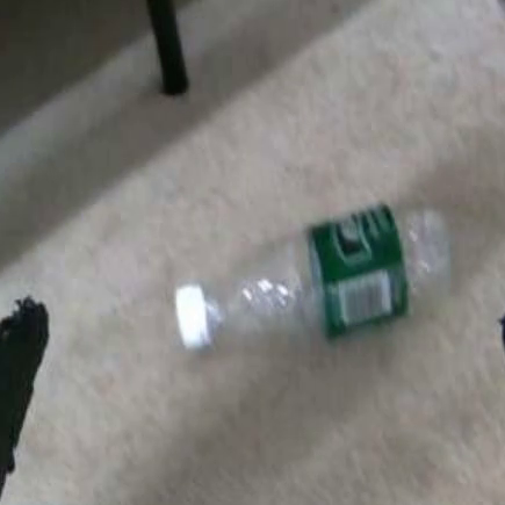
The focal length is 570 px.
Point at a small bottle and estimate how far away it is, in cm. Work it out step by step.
Position in the image: (358, 271)
Edges: (179, 327), (448, 242)
Apparent size = √((448 − 179)² + (327 − 242)²) = 282 px
Actual size ≈ 18.1 cm
Depth = focal length × actual size ÷ apparent size = 570 × 18.1 ÷ 282 = 36.6 cm
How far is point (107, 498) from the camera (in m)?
0.36
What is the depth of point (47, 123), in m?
0.58
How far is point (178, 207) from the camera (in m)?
0.49
